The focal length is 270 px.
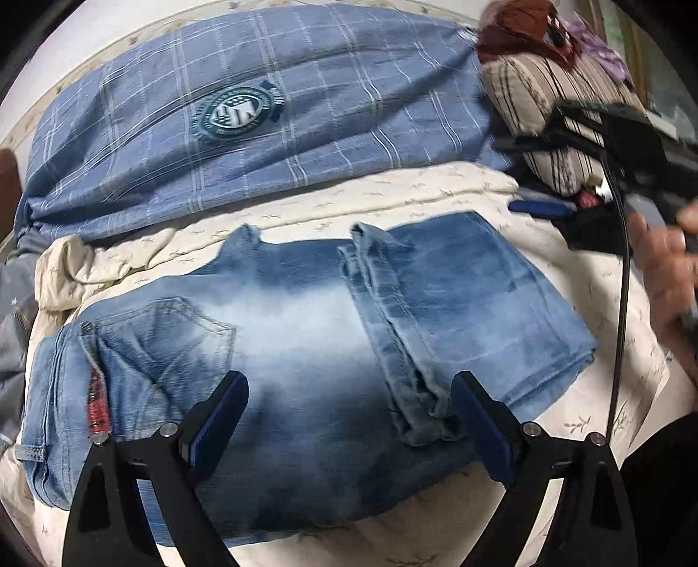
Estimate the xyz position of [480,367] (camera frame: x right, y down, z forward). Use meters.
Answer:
(0.083, 0.042, 0.150)

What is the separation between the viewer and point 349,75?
1.184ft

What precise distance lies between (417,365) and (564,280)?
0.634ft

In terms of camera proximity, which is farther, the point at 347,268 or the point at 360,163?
the point at 360,163

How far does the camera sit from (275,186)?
354 mm

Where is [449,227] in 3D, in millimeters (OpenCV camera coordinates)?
(91, -66, 224)

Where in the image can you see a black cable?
(623,305)

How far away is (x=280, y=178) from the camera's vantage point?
35.9 centimetres

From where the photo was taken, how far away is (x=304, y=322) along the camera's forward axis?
0.580 feet

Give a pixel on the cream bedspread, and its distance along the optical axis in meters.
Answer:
(436, 192), 0.342 meters

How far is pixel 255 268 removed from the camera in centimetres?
21.2

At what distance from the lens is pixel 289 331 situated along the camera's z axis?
16.9 centimetres

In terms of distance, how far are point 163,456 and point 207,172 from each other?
42.2cm

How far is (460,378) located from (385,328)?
7.6 centimetres

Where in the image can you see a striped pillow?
(549,100)

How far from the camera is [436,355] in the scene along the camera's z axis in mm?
155

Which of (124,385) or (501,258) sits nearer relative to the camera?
(124,385)

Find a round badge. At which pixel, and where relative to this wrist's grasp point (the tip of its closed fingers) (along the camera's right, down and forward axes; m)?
(244, 114), offset (-0.163, -0.329, 0.194)

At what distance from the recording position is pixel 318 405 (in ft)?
0.442

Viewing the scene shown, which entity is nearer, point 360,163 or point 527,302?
point 527,302

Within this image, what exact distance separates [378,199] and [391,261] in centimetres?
17.5
